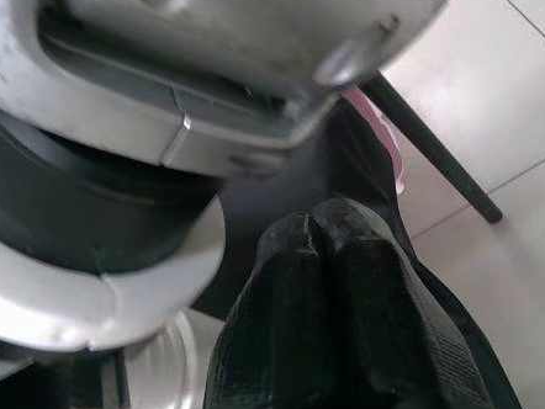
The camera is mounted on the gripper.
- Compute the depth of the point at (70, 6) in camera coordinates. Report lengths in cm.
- Roughly 6.7 centimeters from the viewpoint.
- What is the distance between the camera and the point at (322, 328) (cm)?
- Somewhere near 6.3 centimeters.
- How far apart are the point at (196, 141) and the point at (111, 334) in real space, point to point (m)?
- About 0.036 meters.
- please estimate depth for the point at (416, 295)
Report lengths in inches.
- The camera is 2.6 inches from the point at (416, 295).
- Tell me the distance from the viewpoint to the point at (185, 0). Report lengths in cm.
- Around 6.6 centimeters.
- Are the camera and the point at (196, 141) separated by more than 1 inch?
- Yes.
